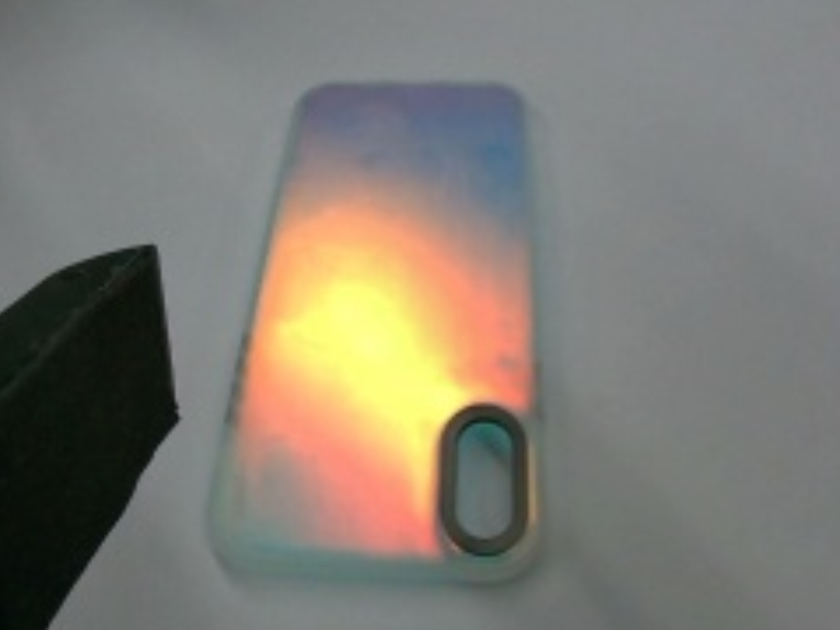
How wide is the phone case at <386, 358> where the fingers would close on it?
About 75 mm.

